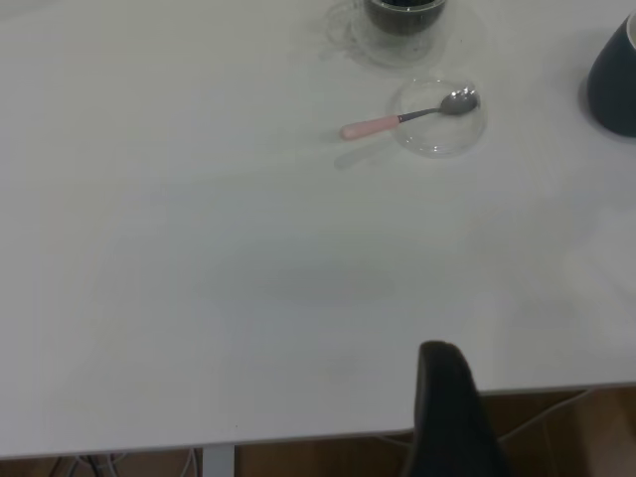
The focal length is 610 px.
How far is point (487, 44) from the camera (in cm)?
60.2
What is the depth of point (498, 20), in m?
0.615
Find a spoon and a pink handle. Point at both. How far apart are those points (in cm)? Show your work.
Spoon: at (460, 101), depth: about 56.6 cm
Pink handle: at (359, 129), depth: about 55.2 cm
Difference in the image plane: about 9.9 cm
Depth difference = 56.6 - 55.2 = 1.4 cm
Distance = sqrt(difference in the image plane^2 + depth difference^2) = sqrt(9.9^2 + 1.4^2) = 10.0 cm
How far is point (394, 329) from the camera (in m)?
0.482
